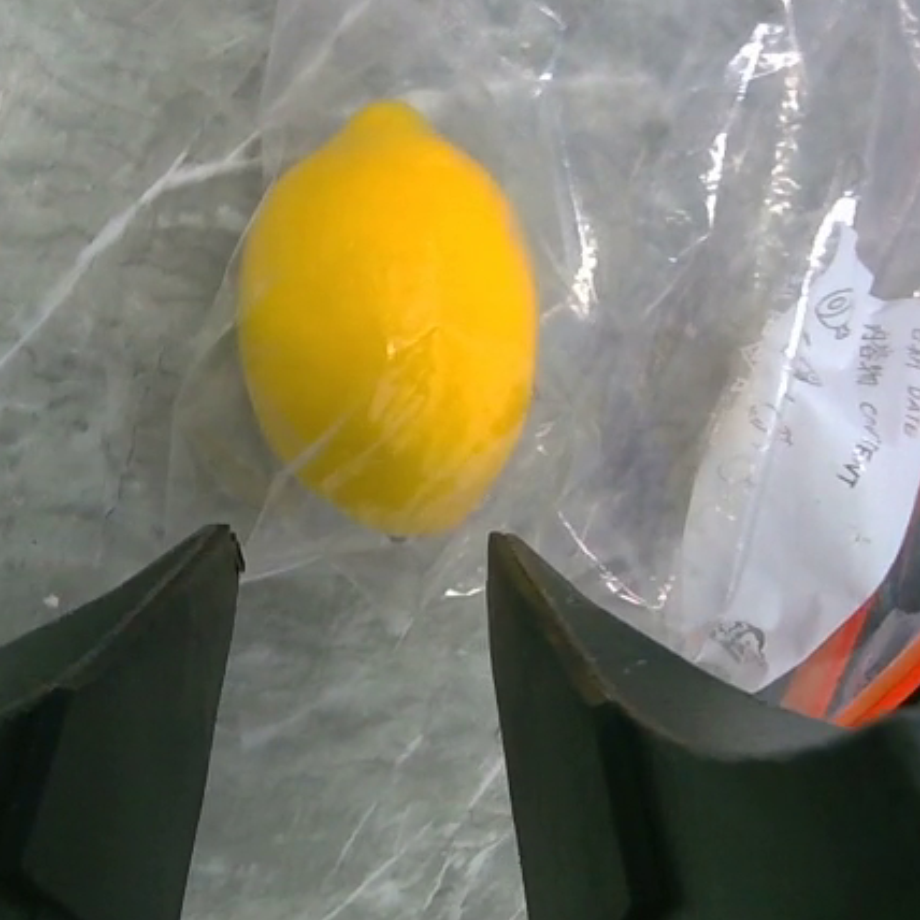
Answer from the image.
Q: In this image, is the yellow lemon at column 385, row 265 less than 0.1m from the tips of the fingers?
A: yes
